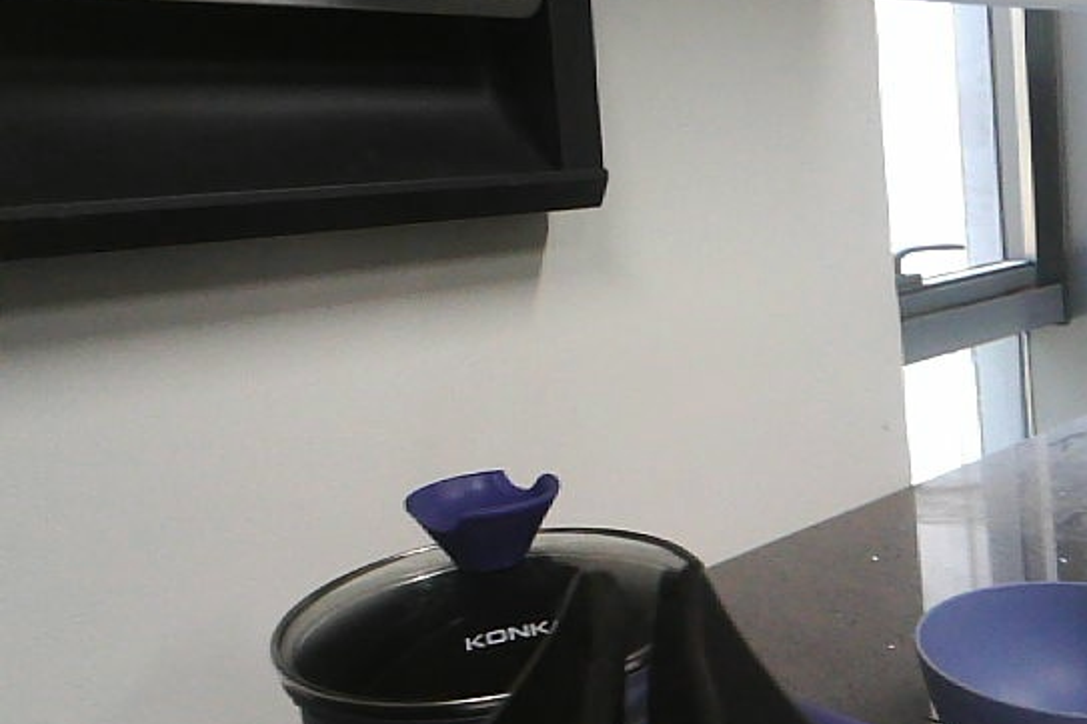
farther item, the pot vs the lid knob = the lid knob
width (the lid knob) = 4.8 centimeters
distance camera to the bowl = 52.2 centimeters
